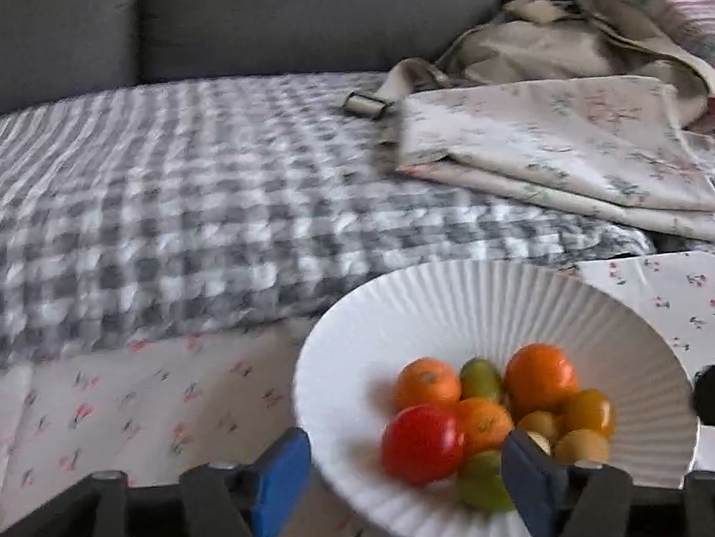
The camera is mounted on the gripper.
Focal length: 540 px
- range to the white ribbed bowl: 0.338 metres
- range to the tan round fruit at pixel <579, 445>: 0.236 metres
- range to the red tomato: 0.230 metres
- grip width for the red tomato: 0.037 metres
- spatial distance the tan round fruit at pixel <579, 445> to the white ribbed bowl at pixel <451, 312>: 0.131 metres
